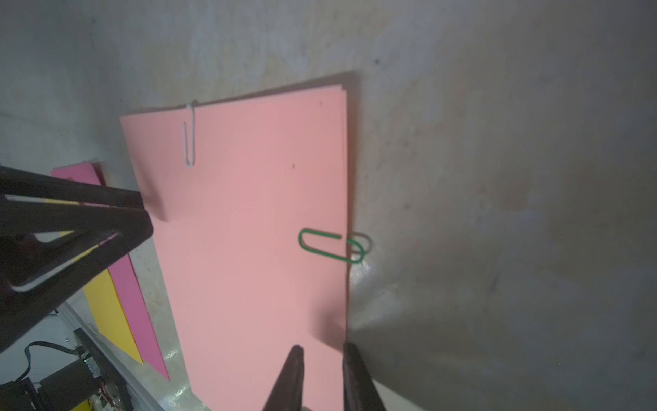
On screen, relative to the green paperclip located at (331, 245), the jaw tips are lower.
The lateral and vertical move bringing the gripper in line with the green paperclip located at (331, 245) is 0.1 inches to the right and 1.7 inches up.
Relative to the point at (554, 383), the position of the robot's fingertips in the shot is higher.
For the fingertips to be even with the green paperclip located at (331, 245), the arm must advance 0.2 inches.
